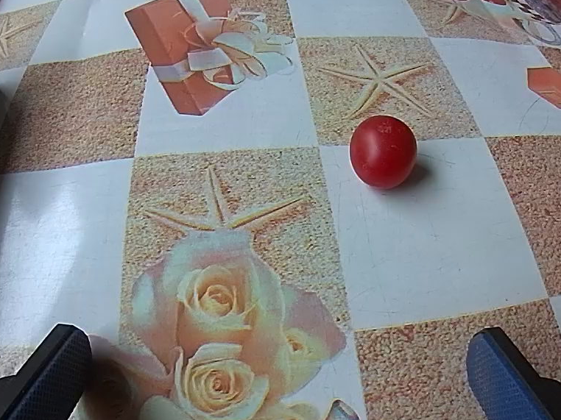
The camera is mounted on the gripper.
Of the right or left border of the picture, which does the small round red tomato @ (383, 147) sit nearer to? Right
Suppose you stand behind the camera facing the same way. Which shoulder, left or right, is the small round red tomato @ (383, 147) farther from? Left
